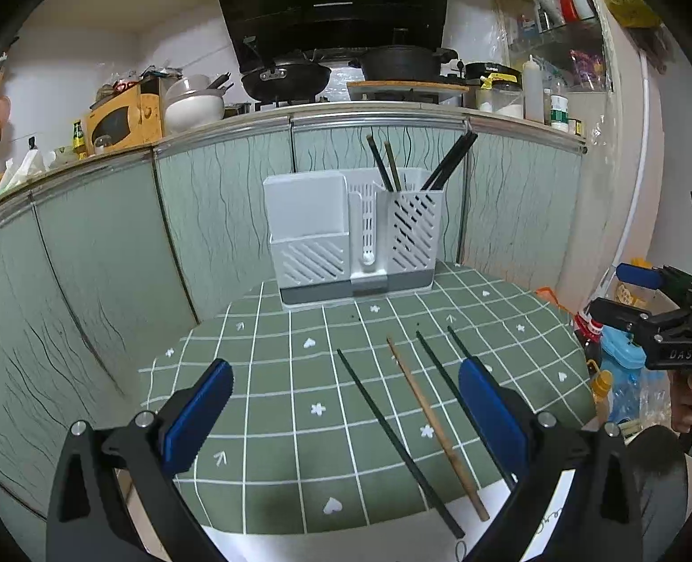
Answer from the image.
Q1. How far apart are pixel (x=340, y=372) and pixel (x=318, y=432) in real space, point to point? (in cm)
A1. about 7.8 centimetres

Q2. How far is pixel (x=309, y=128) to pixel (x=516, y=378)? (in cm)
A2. about 66.9 centimetres

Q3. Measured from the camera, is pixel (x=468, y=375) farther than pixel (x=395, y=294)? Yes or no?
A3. no

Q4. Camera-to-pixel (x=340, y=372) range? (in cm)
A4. about 29.0 centimetres

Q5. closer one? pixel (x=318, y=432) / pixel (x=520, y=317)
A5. pixel (x=318, y=432)

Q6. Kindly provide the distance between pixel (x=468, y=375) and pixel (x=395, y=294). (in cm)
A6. about 32.1 centimetres

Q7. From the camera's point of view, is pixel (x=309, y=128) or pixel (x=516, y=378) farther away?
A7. pixel (x=309, y=128)

